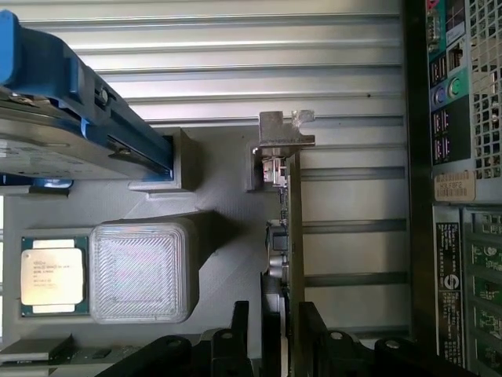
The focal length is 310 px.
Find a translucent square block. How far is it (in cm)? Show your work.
Position in the image: (142, 271)
Edges: (143, 223), (144, 322)
Size in pixels = sqrt((144 - 143)**2 + (322 - 223)**2) = 99 px
True size ~ 2.7 cm
Distance = focal length * true size / size in pixels = 310 * 2.7 / 99 = 8.5 cm
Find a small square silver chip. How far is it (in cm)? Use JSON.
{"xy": [51, 271], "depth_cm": 20.6}
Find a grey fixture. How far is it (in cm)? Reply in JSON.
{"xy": [220, 197], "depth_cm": 22.5}
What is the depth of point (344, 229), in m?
0.231
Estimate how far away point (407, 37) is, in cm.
21.9
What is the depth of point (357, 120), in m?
0.235
